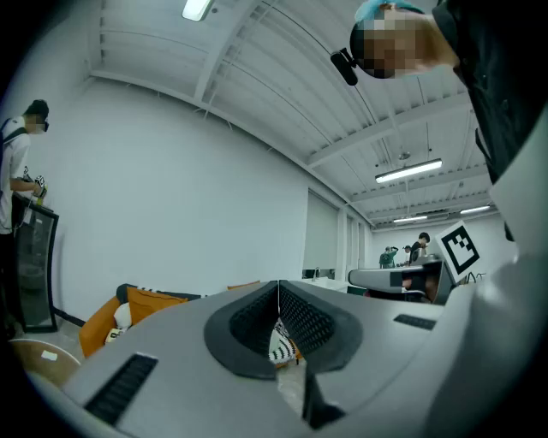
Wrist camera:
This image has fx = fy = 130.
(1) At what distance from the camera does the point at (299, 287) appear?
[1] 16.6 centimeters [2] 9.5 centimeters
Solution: 2
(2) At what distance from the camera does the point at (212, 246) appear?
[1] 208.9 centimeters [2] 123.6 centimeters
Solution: 2
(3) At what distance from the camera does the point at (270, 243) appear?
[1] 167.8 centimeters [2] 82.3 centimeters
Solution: 1
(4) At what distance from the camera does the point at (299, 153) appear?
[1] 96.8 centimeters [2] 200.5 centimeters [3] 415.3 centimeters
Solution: 2
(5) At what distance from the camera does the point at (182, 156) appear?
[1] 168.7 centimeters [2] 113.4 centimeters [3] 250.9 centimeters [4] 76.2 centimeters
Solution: 2
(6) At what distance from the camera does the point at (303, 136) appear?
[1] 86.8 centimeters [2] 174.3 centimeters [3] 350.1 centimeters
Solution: 2
